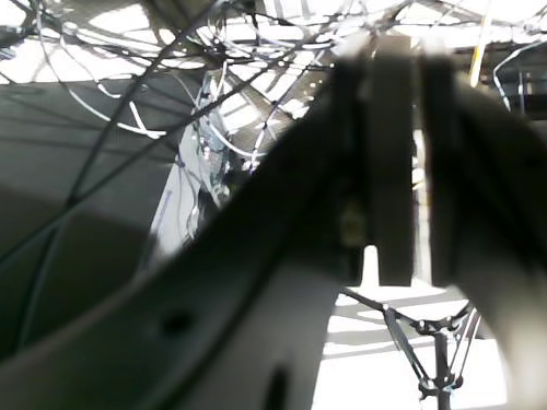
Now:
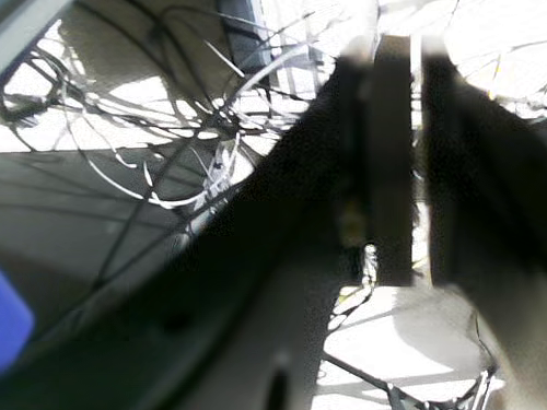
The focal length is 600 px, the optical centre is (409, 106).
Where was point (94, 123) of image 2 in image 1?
[74, 53]
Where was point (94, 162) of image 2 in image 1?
[77, 93]
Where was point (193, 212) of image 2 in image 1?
[180, 141]
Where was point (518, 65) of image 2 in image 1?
out of view
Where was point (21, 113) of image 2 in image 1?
out of view
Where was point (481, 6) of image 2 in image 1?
out of view
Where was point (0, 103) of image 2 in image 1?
out of view
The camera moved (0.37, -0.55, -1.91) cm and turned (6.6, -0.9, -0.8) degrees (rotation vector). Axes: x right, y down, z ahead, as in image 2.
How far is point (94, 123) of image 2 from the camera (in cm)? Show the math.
Same point in image 1: (74, 53)
Lens distortion: small
Corrected for the turn = (74, 53) rotated by (-6.6, 0.9, 0.8) degrees = (88, 118)
Shift in x = 88 - 94 = -6 px, too small to triangulate
Estimated depth ≈ 81.0 cm
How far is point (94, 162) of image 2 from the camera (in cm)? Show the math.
Same point in image 1: (77, 93)
Lens distortion: small
Corrected for the turn = (77, 93) rotated by (-6.6, 0.9, 0.8) degrees = (88, 158)
Shift in x = 88 - 94 = -6 px, too small to triangulate
Estimated depth ≈ 83.5 cm
